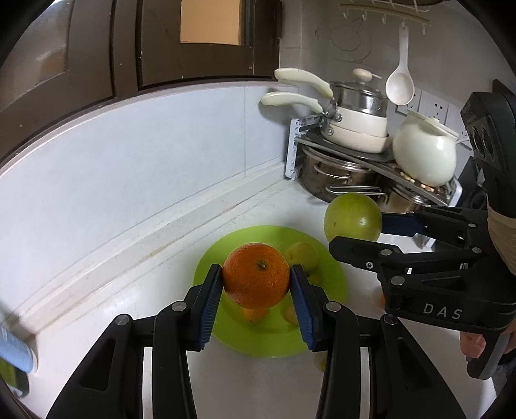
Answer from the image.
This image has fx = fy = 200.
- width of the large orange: 3.7 centimetres
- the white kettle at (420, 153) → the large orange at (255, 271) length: 36.7 centimetres
